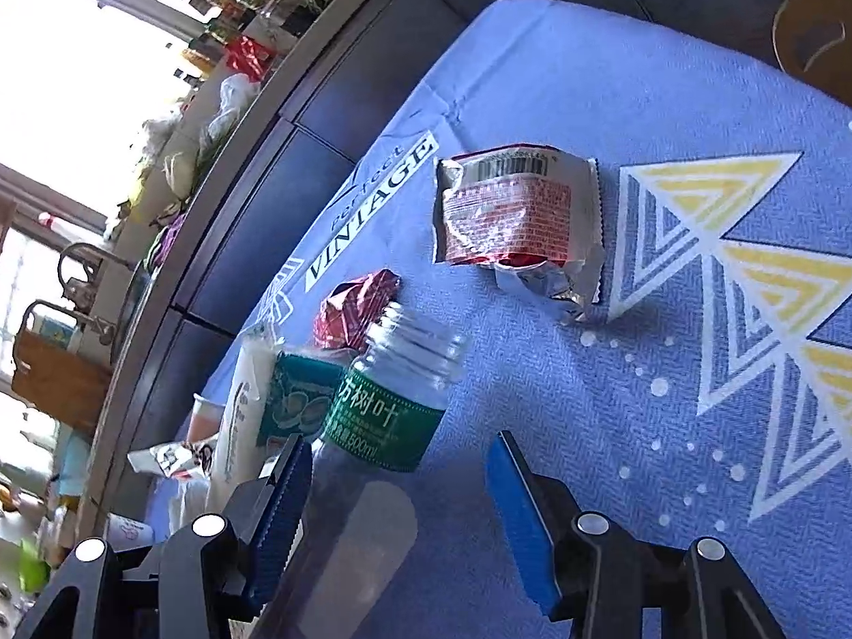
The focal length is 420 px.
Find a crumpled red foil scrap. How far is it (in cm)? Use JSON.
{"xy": [355, 305], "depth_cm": 23.6}
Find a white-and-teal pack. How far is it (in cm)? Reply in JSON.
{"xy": [271, 401], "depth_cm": 17.3}
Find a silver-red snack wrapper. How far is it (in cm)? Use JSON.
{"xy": [516, 216], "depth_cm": 15.1}
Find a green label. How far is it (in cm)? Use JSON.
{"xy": [372, 442], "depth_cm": 13.9}
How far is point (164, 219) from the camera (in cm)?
98.5
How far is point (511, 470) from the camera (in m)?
0.097
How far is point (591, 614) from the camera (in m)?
0.051
